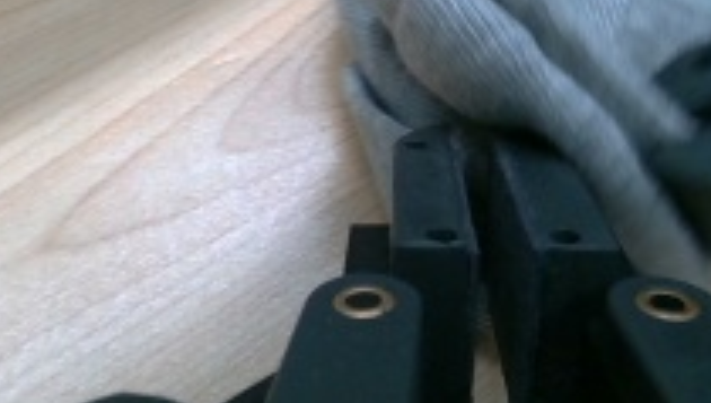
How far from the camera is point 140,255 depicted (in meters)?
0.114

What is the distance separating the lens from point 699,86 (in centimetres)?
9.0

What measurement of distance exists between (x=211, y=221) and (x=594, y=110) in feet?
0.210

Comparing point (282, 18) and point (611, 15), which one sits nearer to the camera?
point (611, 15)

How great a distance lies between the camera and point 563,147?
7.9cm

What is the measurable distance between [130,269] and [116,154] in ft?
0.068

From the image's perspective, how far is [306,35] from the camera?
13.9cm

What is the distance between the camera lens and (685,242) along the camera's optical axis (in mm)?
88

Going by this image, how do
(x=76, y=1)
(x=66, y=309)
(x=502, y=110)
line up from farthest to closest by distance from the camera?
(x=76, y=1), (x=66, y=309), (x=502, y=110)

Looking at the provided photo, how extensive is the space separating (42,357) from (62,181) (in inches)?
1.11

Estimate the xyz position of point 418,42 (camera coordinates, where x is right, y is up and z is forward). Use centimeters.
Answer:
(0.7, 1.8, 8.3)

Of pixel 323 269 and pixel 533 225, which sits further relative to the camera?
pixel 323 269

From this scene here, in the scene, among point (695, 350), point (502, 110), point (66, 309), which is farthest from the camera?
point (66, 309)

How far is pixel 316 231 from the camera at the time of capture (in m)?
0.119

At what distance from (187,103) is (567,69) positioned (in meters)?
0.071

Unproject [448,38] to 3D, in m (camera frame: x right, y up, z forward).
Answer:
(0.010, 0.018, 0.080)

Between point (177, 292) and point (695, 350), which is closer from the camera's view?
point (695, 350)

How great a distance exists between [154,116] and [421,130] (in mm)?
55

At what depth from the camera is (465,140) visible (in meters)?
0.090

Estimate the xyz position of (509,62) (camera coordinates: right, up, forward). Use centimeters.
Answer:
(1.7, 1.5, 7.8)

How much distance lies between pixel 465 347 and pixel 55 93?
9.0 cm

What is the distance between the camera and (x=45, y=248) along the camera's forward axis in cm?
11.3

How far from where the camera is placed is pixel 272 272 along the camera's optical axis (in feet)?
0.377
